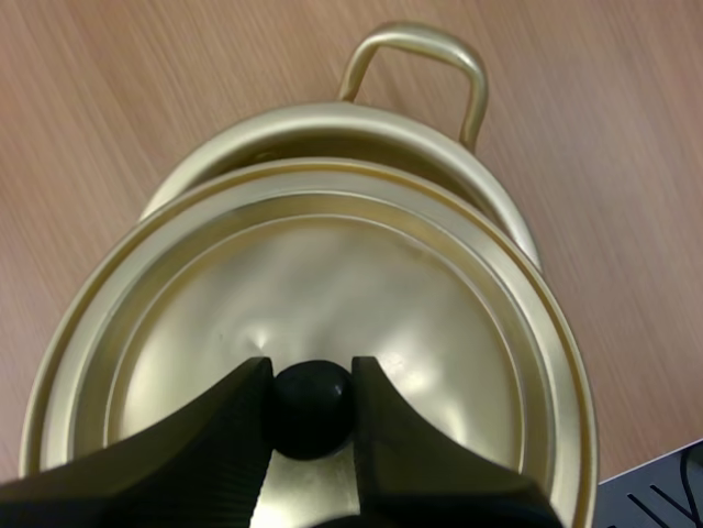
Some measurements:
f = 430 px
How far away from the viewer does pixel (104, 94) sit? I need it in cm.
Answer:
about 23.6cm
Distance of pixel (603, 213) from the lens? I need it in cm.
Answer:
about 23.3cm
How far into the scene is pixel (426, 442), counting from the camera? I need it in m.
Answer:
about 0.069m
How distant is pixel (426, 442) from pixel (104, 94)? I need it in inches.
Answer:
about 10.1in
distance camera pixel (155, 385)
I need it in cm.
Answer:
about 14.7cm
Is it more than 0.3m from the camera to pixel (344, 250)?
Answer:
no
